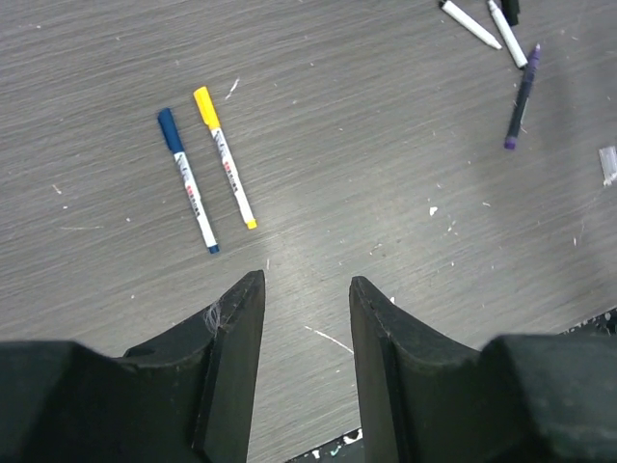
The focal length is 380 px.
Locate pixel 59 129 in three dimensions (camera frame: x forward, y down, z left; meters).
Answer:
(0.340, -0.094, 0.227)

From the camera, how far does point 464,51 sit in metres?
0.41

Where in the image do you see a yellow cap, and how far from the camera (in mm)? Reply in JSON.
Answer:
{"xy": [207, 107], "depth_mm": 351}

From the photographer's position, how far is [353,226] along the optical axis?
39.1 cm

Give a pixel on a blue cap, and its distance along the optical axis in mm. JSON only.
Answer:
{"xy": [171, 131], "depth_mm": 348}

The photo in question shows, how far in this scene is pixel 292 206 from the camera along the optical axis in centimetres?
38.0

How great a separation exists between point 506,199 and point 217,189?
315 millimetres

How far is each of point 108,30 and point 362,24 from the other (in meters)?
0.24

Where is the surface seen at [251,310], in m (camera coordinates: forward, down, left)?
(0.116, 0.024, 0.018)

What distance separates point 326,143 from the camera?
383mm

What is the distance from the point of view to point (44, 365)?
3.5cm

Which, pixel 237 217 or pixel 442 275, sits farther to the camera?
pixel 442 275

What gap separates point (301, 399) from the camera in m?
0.39

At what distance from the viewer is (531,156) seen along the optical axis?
0.42 metres

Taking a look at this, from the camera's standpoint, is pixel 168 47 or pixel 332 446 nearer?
pixel 168 47

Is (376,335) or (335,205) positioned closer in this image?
(376,335)

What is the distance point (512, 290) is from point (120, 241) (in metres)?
0.42

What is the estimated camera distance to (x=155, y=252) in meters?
0.36

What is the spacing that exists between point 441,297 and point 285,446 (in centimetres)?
22.7
